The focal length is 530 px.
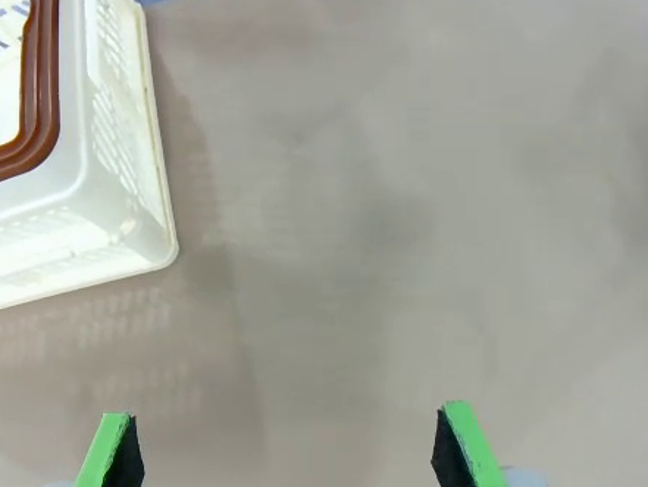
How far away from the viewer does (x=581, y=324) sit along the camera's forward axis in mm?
371

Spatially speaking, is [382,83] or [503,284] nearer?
[503,284]

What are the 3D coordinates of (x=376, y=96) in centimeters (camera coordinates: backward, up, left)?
(-42.0, 11.9, -4.3)

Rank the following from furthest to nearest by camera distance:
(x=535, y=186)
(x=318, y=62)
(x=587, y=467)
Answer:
(x=318, y=62), (x=535, y=186), (x=587, y=467)

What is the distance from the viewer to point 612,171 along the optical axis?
1.319 ft

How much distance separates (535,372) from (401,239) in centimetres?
14.0

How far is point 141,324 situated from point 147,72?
20.8 centimetres

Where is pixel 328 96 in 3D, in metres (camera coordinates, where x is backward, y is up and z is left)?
(-0.420, 0.119, -0.004)

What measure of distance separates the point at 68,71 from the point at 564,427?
1.275ft

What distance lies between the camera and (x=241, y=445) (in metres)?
0.35

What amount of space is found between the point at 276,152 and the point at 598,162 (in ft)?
0.87

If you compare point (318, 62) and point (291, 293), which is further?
point (318, 62)

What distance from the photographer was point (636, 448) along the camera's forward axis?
345 millimetres

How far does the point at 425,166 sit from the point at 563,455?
0.794ft

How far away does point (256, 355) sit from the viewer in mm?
369

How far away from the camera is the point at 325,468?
1.143 feet

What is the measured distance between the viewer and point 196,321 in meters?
0.38

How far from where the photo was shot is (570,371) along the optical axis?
362 millimetres

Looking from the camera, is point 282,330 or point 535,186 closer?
point 282,330

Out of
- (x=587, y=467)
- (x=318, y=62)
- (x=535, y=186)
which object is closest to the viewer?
(x=587, y=467)

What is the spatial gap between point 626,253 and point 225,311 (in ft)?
1.05

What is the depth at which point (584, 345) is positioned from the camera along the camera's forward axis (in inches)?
14.45

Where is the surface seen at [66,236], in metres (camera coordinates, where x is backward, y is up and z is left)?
(-0.277, 0.005, 0.145)
